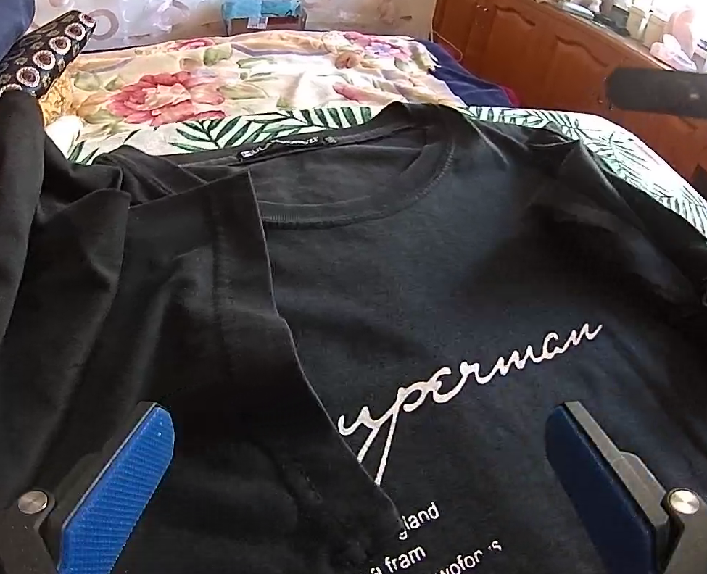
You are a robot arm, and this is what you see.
viewer distance to the T-shirt at <439, 306>: 19.0cm
viewer distance to the spot at <452, 399>: 16.0cm
viewer distance to the spot at <408, 493>: 13.6cm
viewer distance to the spot at <100, 526>: 6.9cm
viewer distance to the spot at <72, 7>: 124.3cm
viewer distance to the spot at <539, 88>: 145.9cm
the spot at <452, 399>–the T-shirt at <439, 306> distance: 4.5cm
range to the spot at <241, 27>: 150.9cm
